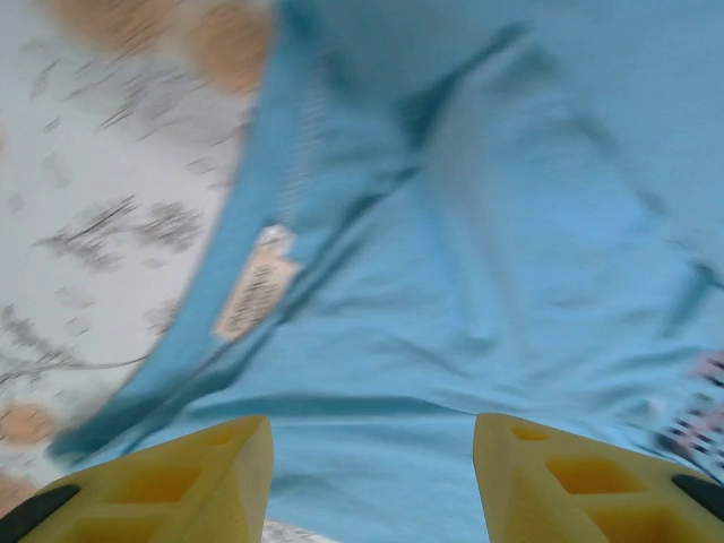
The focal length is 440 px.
Operator: distance from camera to the cloth at (496, 265) (mm)? A rough figure will do. Number only.
Robot: 182
Operator: Left or right: where is the cloth at (496, 265) relative to the jaws?
Robot: right
